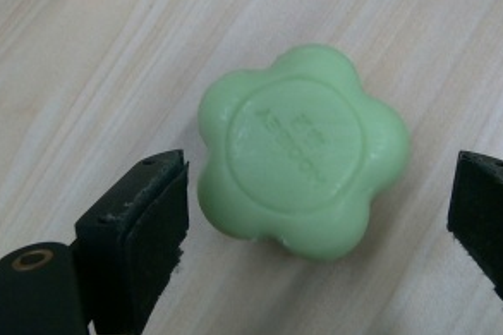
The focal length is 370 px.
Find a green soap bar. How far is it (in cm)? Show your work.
Position in the image: (308, 145)
Opposite edges: (238, 237), (348, 60)
Size in pixels = sqrt((348 - 238)^2 + (237 - 60)^2) = 208 px
True size ≈ 6.1 cm
Distance from the camera = focal length * true size / size in pixels = 370 * 6.1 / 208 = 10.9 cm
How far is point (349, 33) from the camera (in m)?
0.146
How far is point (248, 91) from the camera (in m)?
0.108
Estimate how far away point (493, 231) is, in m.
0.081
